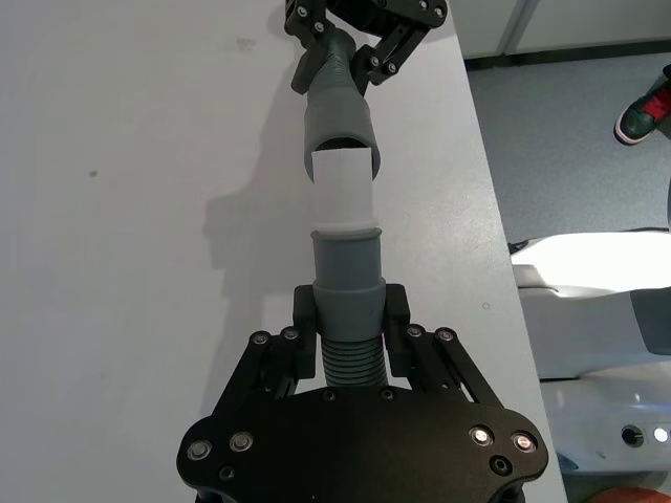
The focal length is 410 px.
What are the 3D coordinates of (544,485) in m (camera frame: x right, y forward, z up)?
(0.125, 0.242, -0.138)

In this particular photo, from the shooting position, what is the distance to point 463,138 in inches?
13.25

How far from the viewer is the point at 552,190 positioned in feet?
3.665

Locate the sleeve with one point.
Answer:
(338, 116)

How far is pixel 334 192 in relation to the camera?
17.2 centimetres

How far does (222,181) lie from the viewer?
31.4 centimetres

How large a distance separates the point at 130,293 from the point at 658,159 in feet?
4.752

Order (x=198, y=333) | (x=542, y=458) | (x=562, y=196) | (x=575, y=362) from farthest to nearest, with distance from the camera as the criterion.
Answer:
(x=562, y=196)
(x=575, y=362)
(x=198, y=333)
(x=542, y=458)

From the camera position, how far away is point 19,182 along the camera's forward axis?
291mm

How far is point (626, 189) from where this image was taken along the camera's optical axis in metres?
1.138

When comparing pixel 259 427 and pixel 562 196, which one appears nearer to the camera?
pixel 259 427

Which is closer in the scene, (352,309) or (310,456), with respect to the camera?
(310,456)

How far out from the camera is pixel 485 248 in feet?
0.992

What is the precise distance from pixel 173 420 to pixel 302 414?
0.148 m

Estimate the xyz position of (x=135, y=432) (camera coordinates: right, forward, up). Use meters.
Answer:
(-0.111, 0.228, -0.100)

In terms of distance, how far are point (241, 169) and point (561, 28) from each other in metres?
1.220

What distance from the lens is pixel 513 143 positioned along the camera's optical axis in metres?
1.175

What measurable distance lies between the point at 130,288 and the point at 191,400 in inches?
3.32
